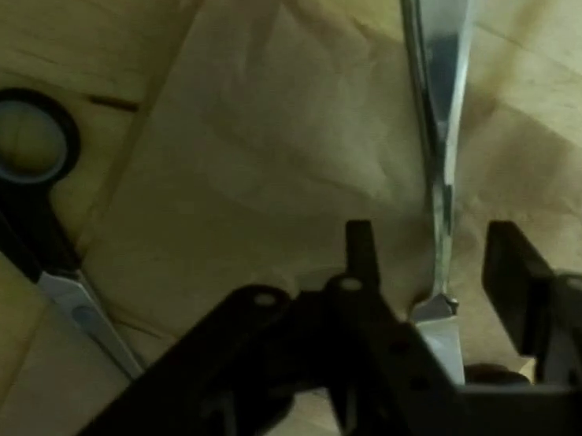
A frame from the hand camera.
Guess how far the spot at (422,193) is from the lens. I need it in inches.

7.2 in

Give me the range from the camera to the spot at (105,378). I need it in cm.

21.4 cm

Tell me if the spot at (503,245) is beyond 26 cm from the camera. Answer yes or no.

No

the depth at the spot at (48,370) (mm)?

210 mm

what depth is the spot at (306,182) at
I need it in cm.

18.0 cm

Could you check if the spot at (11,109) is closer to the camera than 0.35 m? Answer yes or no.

Yes

